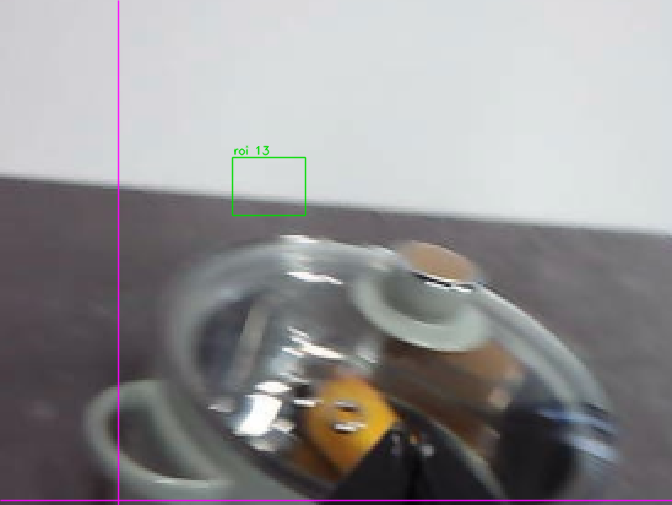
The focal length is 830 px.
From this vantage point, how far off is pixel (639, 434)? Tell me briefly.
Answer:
68.2 cm.
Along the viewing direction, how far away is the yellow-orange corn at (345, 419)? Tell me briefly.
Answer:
36.5 cm or so.
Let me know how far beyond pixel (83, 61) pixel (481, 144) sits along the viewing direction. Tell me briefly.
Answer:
Roughly 23.2 cm farther from the camera.
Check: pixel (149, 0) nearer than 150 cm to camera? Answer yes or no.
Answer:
yes
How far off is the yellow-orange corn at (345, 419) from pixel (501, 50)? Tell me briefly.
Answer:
About 68.0 cm, straight-line.
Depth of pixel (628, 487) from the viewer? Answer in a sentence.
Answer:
I'd estimate 61.0 cm.
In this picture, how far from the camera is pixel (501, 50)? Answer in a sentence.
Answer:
Its depth is about 94.5 cm.
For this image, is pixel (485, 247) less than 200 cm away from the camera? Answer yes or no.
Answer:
yes
